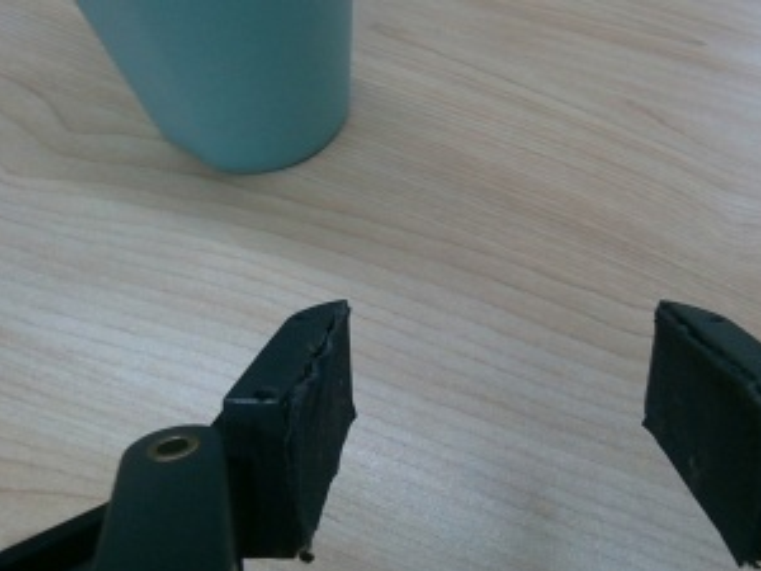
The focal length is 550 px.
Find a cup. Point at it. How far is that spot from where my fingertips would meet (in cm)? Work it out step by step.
Where the fingertips would meet: pixel (496, 336), depth ≈ 11.2 cm
Cup: pixel (234, 77), depth ≈ 15.8 cm
Ahead = object depth - fingertip depth = 15.8 - 11.2 = 4.6 cm
Right of the fingertips ≈ -7.2 cm
Down from the fingertips ≈ -7.2 cm
Total distance = √(ahead² + right² + down²) = √(4.6² + (-7.2)² + (-7.2)²) = 11.2 cm
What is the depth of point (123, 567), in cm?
4.9
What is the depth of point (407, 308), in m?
0.169
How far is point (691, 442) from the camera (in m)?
0.089
